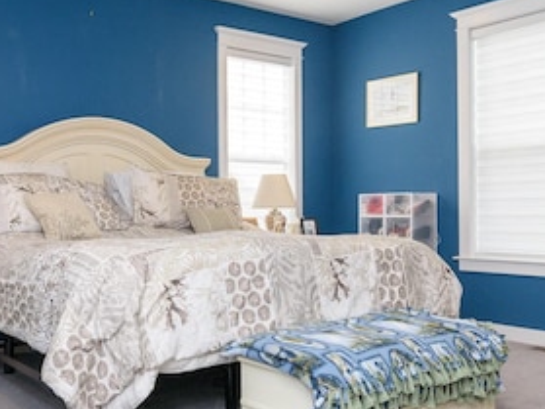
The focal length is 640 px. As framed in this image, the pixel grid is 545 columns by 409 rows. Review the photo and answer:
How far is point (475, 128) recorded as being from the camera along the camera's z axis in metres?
5.37

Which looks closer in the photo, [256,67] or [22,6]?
[22,6]

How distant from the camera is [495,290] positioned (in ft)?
17.1

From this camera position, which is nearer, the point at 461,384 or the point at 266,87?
the point at 461,384

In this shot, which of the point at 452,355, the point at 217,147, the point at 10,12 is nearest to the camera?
the point at 452,355

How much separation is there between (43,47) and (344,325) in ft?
9.94

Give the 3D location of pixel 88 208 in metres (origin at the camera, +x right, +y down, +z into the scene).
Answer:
(-1.18, 0.02, 3.98)

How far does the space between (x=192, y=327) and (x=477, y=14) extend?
3852mm

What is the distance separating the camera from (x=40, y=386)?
11.2 feet

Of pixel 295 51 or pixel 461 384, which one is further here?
pixel 295 51

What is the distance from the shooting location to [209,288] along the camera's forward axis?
2622mm

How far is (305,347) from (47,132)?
9.18 ft

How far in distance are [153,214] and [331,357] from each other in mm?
2258

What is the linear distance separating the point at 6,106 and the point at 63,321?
95.0 inches

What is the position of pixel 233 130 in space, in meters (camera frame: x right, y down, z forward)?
(-0.36, -0.64, 5.62)

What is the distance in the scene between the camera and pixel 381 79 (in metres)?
6.00

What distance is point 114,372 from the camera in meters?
2.37

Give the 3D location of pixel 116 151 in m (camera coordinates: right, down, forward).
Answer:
(-1.17, -0.39, 4.66)

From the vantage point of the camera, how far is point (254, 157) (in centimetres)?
578

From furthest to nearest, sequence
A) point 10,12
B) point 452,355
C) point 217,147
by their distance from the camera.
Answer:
point 217,147 → point 10,12 → point 452,355

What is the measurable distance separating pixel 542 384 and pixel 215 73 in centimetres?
329

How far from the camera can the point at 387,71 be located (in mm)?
5952

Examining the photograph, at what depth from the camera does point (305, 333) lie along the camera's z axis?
8.28 ft
